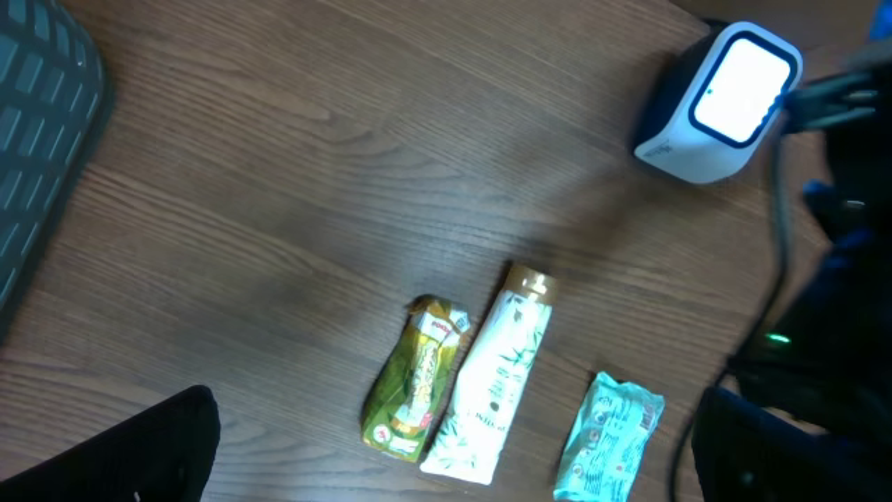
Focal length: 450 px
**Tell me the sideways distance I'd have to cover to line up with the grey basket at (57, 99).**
About 26.4 cm to the left.

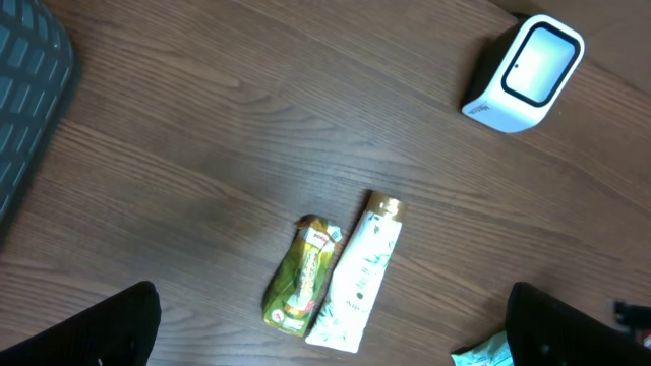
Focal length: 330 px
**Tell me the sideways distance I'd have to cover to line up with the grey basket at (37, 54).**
About 25.6 cm to the left.

